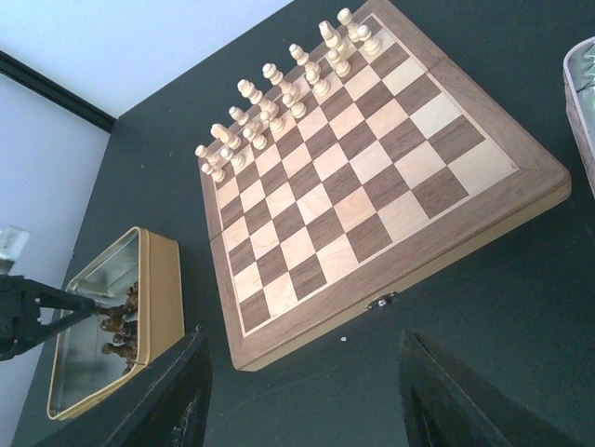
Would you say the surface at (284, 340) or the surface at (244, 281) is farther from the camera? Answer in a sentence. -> Between the surface at (284, 340) and the surface at (244, 281), the object deeper in the scene is the surface at (244, 281).
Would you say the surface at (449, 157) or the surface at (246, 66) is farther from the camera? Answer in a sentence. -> Between the surface at (449, 157) and the surface at (246, 66), the object deeper in the scene is the surface at (246, 66).
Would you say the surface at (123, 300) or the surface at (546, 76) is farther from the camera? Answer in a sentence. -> Between the surface at (123, 300) and the surface at (546, 76), the object deeper in the scene is the surface at (123, 300).
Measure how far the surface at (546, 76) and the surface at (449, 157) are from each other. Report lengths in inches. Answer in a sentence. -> The real-world distance between the surface at (546, 76) and the surface at (449, 157) is approximately 3.8 inches.
